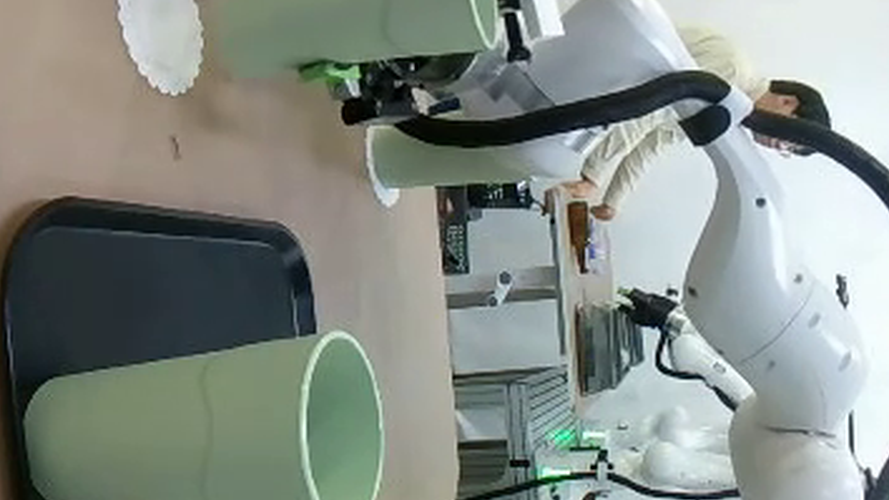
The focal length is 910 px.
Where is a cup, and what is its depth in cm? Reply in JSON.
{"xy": [264, 433], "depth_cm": 35.3}
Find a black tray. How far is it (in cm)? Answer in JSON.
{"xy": [109, 285], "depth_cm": 48.8}
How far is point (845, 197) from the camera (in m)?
3.069
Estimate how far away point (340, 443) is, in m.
0.423
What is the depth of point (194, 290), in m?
0.591
